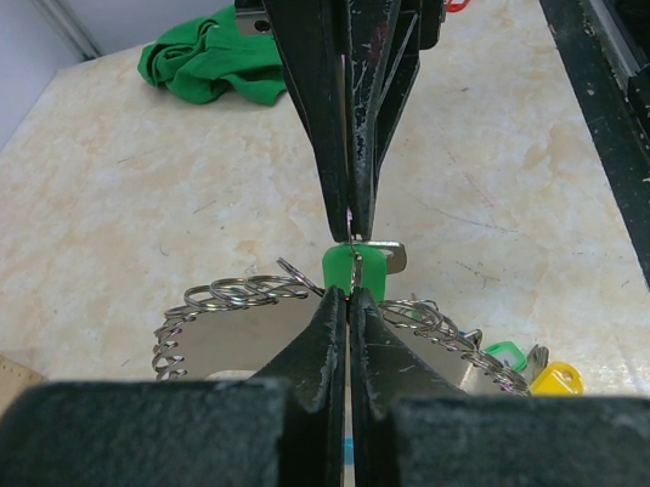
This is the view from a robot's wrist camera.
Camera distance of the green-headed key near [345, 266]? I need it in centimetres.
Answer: 15.2
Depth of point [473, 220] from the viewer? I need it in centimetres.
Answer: 33.5
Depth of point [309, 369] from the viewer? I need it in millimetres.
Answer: 85
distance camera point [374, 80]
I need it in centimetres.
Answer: 13.1
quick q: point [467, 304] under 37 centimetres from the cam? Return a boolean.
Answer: True
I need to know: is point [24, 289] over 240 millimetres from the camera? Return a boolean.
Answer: True
